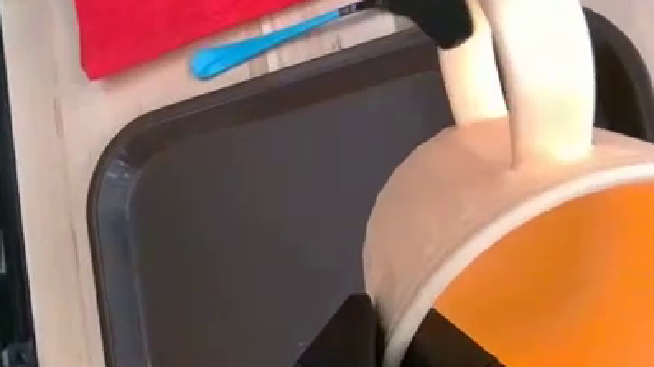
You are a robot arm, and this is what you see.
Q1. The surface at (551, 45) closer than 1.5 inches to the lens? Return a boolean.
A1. false

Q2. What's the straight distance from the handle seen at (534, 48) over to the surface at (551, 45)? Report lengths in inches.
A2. about 0.1 inches

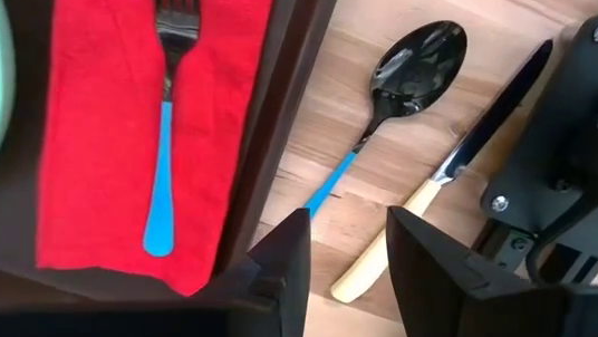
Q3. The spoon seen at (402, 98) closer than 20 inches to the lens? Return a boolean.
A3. true

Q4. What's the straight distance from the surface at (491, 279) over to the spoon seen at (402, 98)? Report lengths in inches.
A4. about 6.6 inches

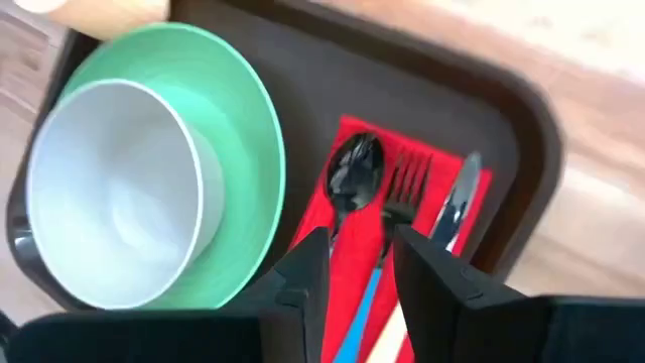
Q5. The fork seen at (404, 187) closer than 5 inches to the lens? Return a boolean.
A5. false

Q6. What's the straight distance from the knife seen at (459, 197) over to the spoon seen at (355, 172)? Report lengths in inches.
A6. about 2.9 inches

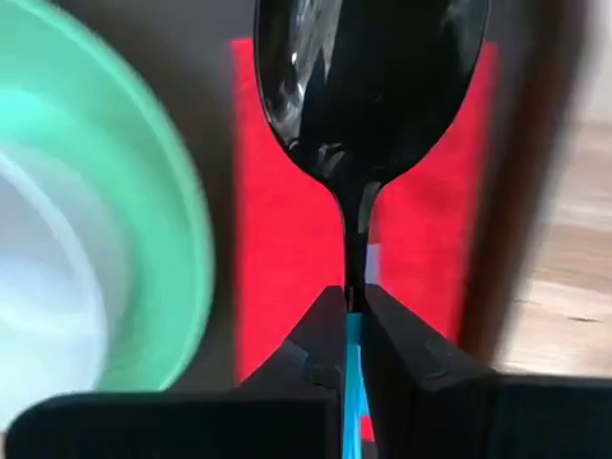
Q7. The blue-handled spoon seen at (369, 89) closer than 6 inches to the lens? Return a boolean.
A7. true

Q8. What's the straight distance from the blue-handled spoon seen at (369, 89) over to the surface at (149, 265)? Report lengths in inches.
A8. about 7.9 inches

